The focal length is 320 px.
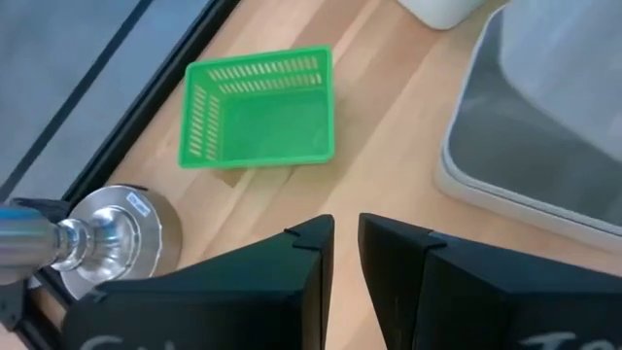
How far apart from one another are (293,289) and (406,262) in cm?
3.7

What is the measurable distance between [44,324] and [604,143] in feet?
1.928

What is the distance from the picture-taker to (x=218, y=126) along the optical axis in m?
0.356

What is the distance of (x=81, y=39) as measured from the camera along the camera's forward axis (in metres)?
1.549

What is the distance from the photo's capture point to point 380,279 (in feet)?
0.276

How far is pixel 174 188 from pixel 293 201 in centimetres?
14.4

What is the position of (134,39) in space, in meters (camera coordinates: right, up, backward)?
(-0.836, 0.646, -1.454)

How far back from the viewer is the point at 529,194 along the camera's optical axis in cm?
28.2

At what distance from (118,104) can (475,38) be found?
148.4 cm

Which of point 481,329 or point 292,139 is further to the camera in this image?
point 292,139

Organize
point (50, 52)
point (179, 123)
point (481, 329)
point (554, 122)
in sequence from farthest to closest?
point (50, 52), point (179, 123), point (554, 122), point (481, 329)

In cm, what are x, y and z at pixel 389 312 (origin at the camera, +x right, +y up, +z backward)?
(1.9, -3.4, -8.0)

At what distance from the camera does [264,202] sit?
0.334 m

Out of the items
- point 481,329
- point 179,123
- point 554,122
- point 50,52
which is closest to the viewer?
point 481,329

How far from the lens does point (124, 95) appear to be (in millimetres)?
1382

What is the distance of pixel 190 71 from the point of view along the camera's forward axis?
0.319 meters

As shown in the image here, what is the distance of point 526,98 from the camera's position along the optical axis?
30.2 centimetres

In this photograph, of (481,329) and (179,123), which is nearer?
(481,329)

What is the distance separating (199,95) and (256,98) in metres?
0.063

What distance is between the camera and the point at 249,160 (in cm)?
28.8

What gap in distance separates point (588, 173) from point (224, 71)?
0.358 metres

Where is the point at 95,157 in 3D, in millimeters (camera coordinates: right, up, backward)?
(-259, 25, -370)

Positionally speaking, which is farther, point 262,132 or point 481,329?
point 262,132
